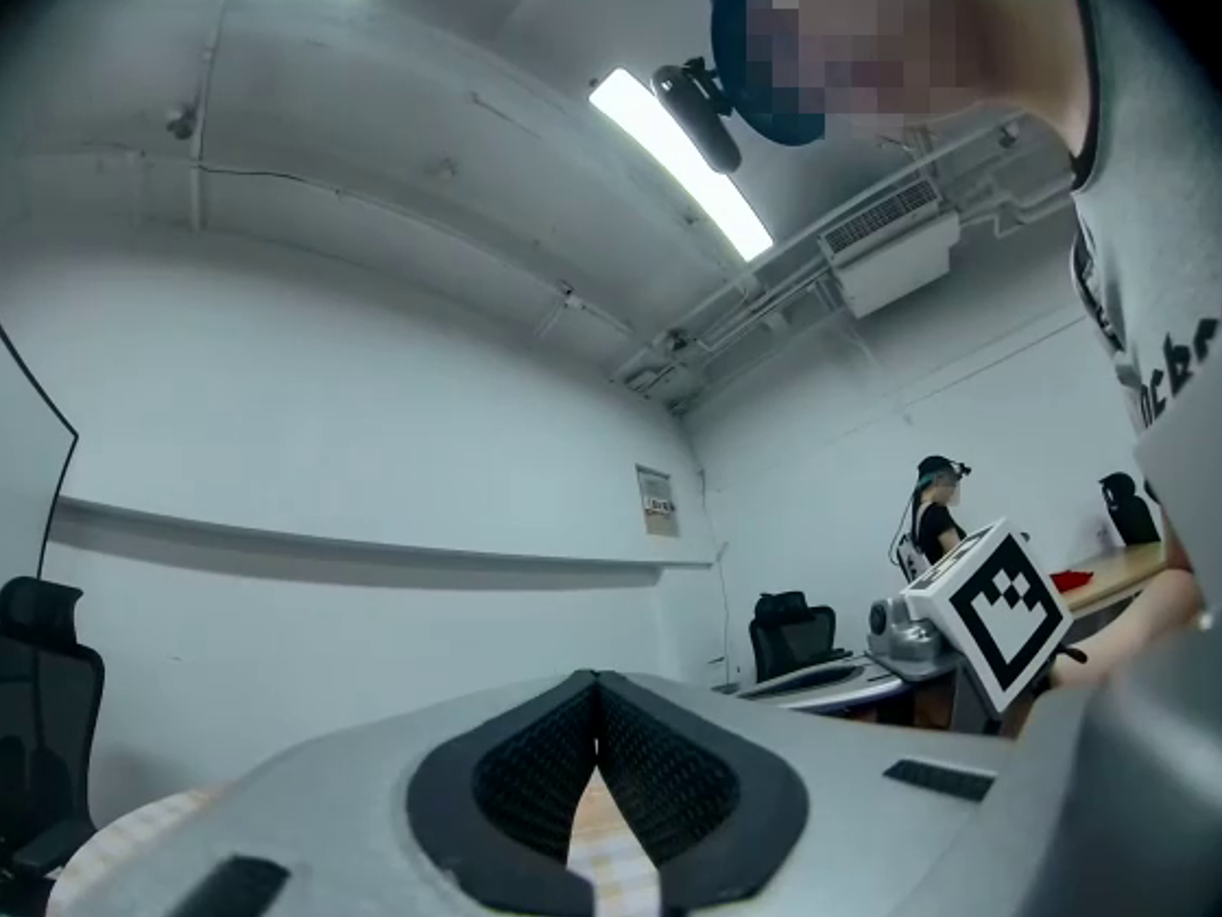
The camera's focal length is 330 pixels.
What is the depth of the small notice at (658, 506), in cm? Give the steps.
Actual size ≈ 50.6 cm
Endpoints: (652, 470), (664, 537)
Apparent size = √((664 - 652)² + (537 - 470)²) = 68 px
Depth = focal length × actual size / apparent size = 330 × 50.6 / 68 = 245.6 cm
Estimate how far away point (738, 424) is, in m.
2.582
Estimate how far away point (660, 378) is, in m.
2.576
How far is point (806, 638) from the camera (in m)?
1.368
